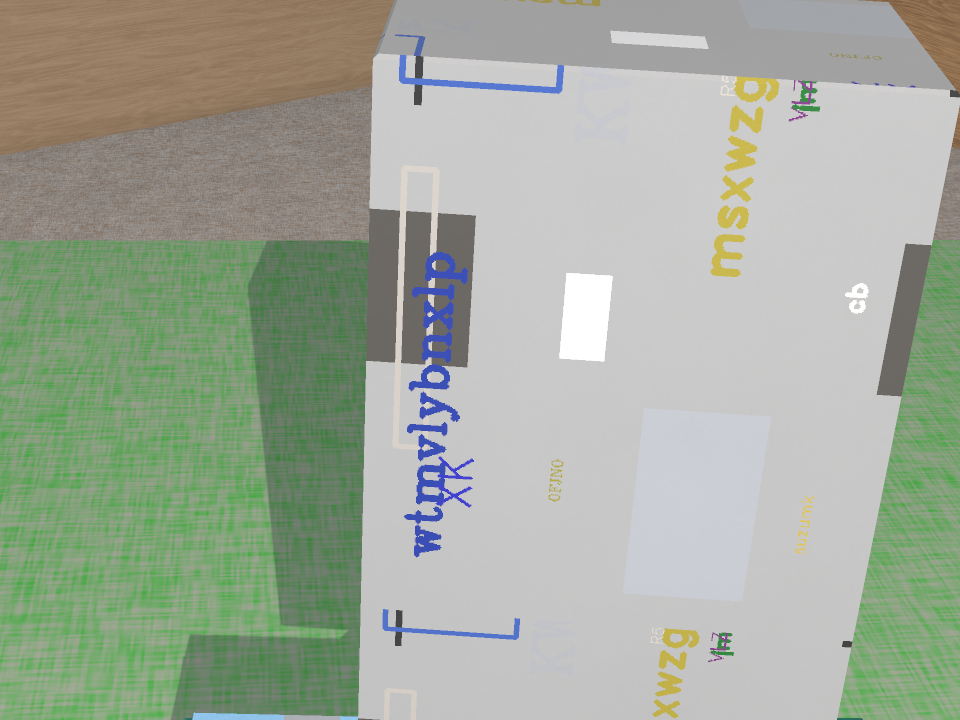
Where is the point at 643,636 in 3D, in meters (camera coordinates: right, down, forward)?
(0.033, 0.056, 0.316)

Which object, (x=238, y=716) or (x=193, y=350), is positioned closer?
(x=238, y=716)

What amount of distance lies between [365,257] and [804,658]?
0.738m

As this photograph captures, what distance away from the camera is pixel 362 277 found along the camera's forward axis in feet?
3.284

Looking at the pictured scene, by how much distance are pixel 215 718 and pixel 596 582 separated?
18.1cm

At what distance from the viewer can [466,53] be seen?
0.877ft

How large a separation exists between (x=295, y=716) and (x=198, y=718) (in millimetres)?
28

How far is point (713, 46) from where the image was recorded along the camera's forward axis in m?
0.280

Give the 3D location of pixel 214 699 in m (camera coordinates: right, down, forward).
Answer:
(-0.107, 0.136, 0.626)

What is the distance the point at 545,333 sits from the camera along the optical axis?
28.6cm

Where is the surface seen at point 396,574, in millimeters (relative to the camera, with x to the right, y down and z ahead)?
(-17, 43, 312)

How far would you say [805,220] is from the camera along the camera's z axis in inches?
10.79

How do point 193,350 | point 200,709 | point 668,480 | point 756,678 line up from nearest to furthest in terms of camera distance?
point 668,480
point 756,678
point 200,709
point 193,350

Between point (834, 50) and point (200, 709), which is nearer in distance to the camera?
point (834, 50)

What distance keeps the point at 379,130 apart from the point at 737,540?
107mm

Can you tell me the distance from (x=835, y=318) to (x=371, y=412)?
0.088m

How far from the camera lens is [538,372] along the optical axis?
0.951 ft

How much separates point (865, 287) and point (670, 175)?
0.136 feet

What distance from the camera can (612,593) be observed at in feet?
1.023

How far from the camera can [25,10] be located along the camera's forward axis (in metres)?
3.434

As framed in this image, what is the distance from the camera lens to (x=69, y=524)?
732 mm

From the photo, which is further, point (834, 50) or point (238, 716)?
point (238, 716)

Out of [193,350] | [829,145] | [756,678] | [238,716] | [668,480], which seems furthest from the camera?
[193,350]
